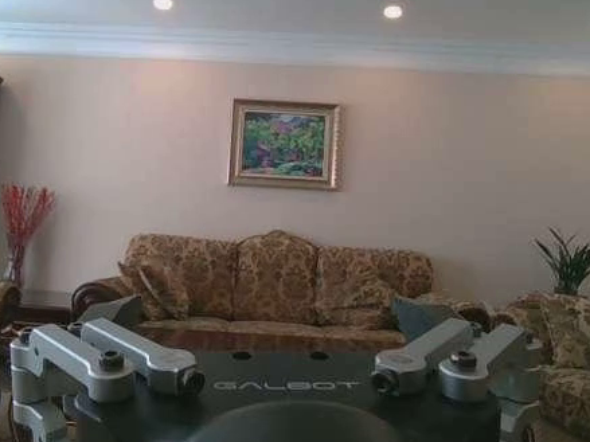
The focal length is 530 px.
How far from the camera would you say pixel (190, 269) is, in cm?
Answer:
327.2 cm
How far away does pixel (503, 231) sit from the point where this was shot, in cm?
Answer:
375.0 cm
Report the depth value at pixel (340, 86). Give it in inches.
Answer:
147.4 in
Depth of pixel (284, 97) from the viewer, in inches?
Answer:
146.2 in
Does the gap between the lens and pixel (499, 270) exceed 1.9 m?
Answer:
yes
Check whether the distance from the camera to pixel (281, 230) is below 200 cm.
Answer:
no
